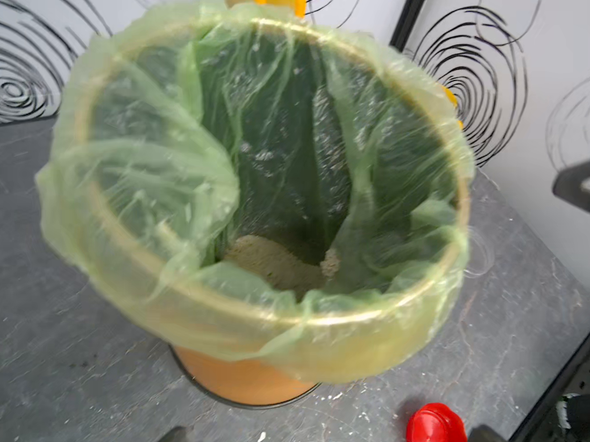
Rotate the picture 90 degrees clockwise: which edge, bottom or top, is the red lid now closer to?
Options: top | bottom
bottom
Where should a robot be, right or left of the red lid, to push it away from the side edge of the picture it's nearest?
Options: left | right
right
